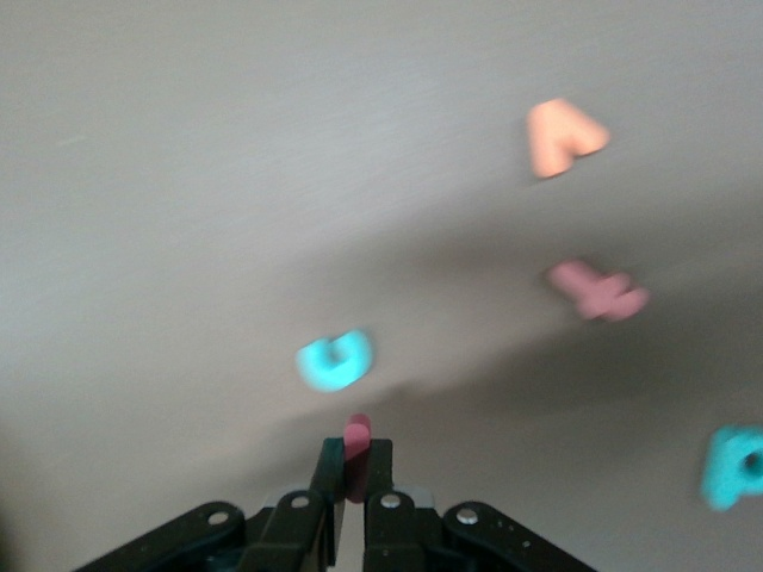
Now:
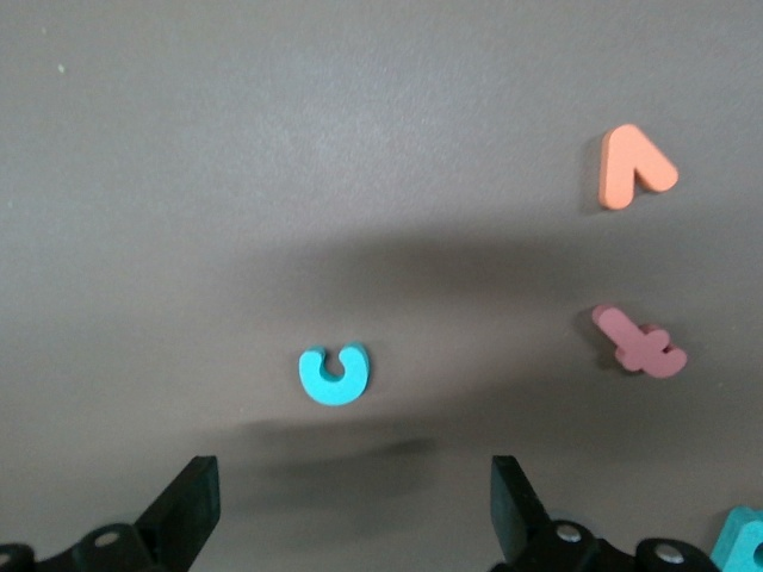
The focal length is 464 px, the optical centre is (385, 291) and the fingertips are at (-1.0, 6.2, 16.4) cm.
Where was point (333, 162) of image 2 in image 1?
[306, 177]
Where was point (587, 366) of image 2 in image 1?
[555, 321]
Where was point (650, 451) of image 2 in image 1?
[628, 388]
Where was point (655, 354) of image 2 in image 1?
[613, 299]
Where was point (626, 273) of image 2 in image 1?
[575, 231]
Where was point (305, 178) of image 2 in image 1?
[285, 195]
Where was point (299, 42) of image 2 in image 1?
[265, 80]
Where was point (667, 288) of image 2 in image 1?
[615, 238]
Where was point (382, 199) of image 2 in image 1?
[353, 201]
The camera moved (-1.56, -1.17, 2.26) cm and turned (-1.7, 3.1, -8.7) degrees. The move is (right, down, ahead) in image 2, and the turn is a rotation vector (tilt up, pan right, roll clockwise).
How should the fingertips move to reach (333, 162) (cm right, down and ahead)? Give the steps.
Match in image 1: (306, 177)
Lens distortion: small
With the camera's turn undone = (306, 177) rotated by (1.7, -3.1, 8.7) degrees = (299, 148)
Disparity in x = 299 - 333 = -34 px
Pixels from centre = 299 - 385 = -86 px
Depth = (focal length * move right - pixels from centre * move ahead) / disparity = (464 * (-1.56) - (-86) * 2.26) / (-34) = (-723.84 - (-194.36)) / (-34) = -529.48 / (-34) = 15.6 cm
Right of the camera = (x - centre x) * depth / focal length = (333 - 385) * 15.6 / 464 = -1.7 cm
Down from the camera = (y - centre y) * depth / focal length = (162 - 291) * 15.6 / 464 = -4.3 cm
Offset = (right, down, depth) - fingertips = (-1.7, -4.3, 15.6) - (-1.0, 6.2, 16.4) = (-0.7, -10.5, -0.8) cm
Between the fingers? no
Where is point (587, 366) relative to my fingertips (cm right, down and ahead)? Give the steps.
Match in image 1: (555, 321)
Lens distortion: small
With the camera's turn undone = (555, 321) rotated by (1.7, -3.1, 8.7) degrees = (522, 330)
Disparity in x = 522 - 587 = -65 px
Pixels from centre = 522 - 385 = 137 px
Depth = (focal length * move right - pixels from centre * move ahead) / disparity = (464 * (-1.56) - 137 * 2.26) / (-65) = (-723.84 - 309.62) / (-65) = -1033.46 / (-65) = 15.9 cm
Right of the camera = (x - centre x) * depth / focal length = (587 - 385) * 15.9 / 464 = 6.9 cm
Down from the camera = (y - centre y) * depth / focal length = (366 - 291) * 15.9 / 464 = 2.6 cm
Offset = (right, down, depth) - fingertips = (6.9, 2.6, 15.9) - (-1.0, 6.2, 16.4) = (7.9, -3.6, -0.5) cm
Between the fingers? no
